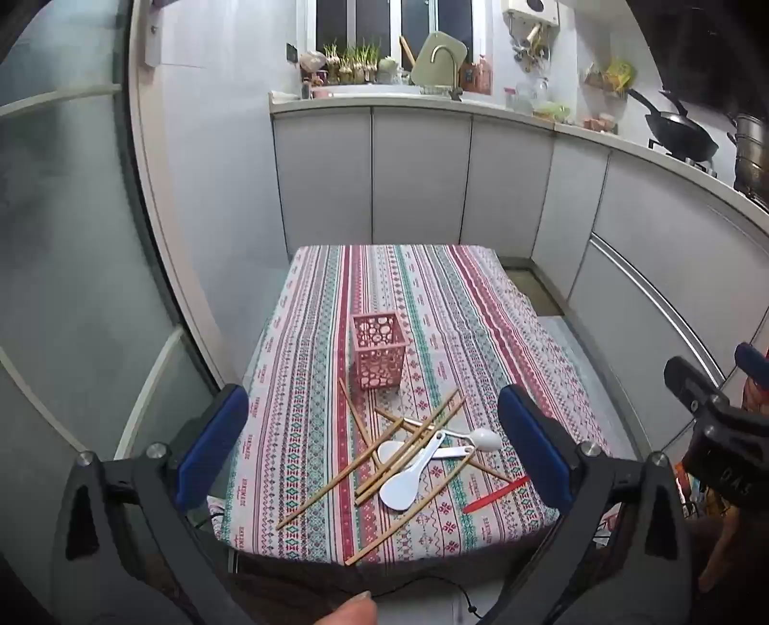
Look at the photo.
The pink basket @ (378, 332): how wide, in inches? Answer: Around 2.8 inches across.
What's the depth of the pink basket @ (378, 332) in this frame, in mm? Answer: Roughly 472 millimeters.
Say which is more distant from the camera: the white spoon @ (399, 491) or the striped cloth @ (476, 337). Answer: Probably the striped cloth.
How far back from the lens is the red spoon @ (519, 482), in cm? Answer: 32.7 centimeters from the camera.
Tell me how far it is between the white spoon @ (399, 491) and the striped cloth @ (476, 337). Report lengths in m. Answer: Approximately 0.337 meters.
